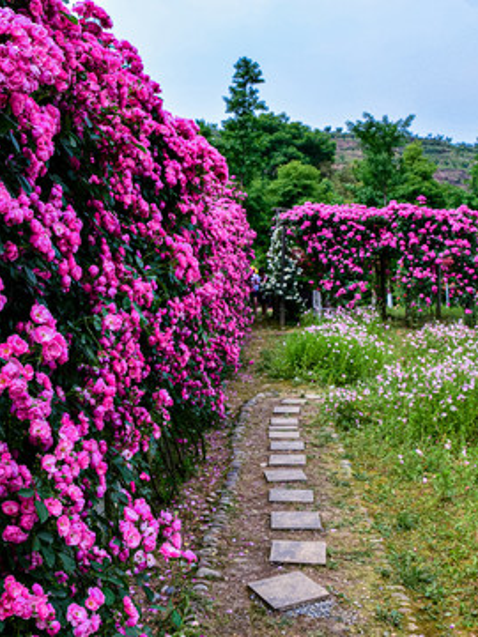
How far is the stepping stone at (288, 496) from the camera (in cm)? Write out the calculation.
Edge pixels: (268, 495), (313, 496)
Real size ≈ 36.3 cm
Apparent size = √((313 − 268)² + (496 − 495)²) = 45 px
Focal length ≈ 520 px
Distance from the camera = focal length × real size ÷ apparent size = 520 × 36.3 ÷ 45 = 419.5 cm
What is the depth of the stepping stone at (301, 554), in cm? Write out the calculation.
Edge pixels: (270, 552), (326, 553)
Real size ≈ 36.5 cm
Apparent size = √((326 − 270)² + (553 − 552)²) = 56 px
Distance from the camera = focal length × real size ÷ apparent size = 520 × 36.5 ÷ 56 = 338.9 cm
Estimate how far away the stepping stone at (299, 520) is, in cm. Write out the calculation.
Edge pixels: (270, 521), (321, 521)
Real size ≈ 37.4 cm
Apparent size = 321 − 270 = 51 px
Distance from the camera = focal length × real size ÷ apparent size = 520 × 37.4 ÷ 51 = 381.3 cm
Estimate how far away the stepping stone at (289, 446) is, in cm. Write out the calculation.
Edge pixels: (269, 446), (305, 446)
Real size ≈ 35.9 cm
Apparent size = 305 − 269 = 36 px
Distance from the camera = focal length × real size ÷ apparent size = 520 × 35.9 ÷ 36 = 518.6 cm
